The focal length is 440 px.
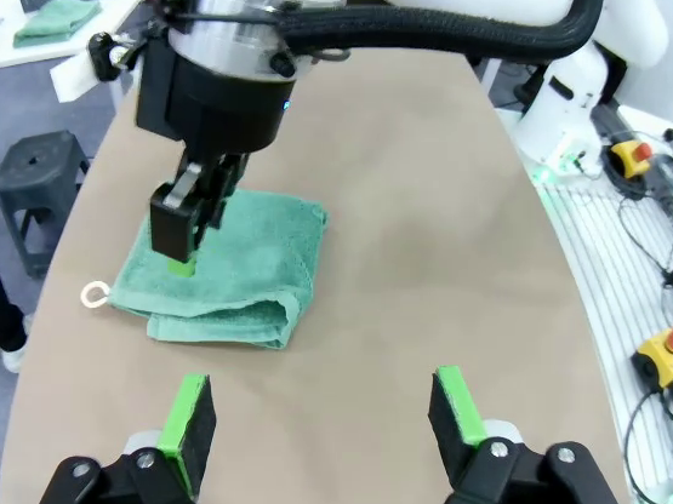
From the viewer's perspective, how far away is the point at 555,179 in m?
0.812

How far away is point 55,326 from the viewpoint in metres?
0.367

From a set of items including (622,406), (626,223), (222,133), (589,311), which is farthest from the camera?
(626,223)

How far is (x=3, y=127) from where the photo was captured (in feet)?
6.036

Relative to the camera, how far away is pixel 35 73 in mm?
2188

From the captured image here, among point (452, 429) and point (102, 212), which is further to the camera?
point (102, 212)

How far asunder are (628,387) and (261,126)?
0.656 metres

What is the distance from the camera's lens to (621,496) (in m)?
0.325

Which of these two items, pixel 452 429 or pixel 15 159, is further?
pixel 15 159

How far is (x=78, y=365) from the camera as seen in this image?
1.143ft

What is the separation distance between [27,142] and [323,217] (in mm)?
1299

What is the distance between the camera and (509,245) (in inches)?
19.88

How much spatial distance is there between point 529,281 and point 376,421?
24.7 cm

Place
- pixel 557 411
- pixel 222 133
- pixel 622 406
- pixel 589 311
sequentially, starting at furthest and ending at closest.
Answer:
pixel 589 311 → pixel 622 406 → pixel 557 411 → pixel 222 133

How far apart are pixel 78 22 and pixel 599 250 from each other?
1.159m

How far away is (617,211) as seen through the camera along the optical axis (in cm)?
80.7

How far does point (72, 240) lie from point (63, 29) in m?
0.604

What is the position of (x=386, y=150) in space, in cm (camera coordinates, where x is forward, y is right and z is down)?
(58.0, 6.7, -13.6)

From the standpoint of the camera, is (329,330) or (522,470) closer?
(522,470)

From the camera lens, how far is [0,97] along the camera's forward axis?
6.612ft

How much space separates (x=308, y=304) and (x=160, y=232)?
19.2 cm

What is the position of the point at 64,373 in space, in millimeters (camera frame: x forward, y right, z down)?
(341, -250, 111)

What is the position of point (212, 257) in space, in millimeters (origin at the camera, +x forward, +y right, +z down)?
(439, -127, 5)
